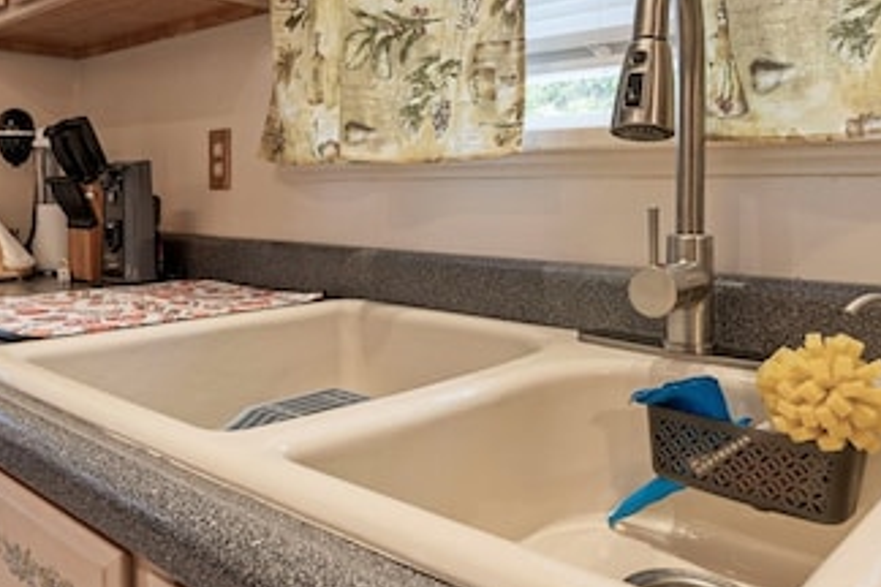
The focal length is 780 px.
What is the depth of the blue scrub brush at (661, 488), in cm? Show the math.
Opposite edges: (607, 523), (729, 403)
Real span parallel to the image plane ≈ 14.5 cm
Span in pixels = sqrt((729 - 607)^2 + (523 - 403)^2) = 171 px
Depth = focal length * real span / span in pixels = 780 * 14.5 / 171 = 66.1 cm
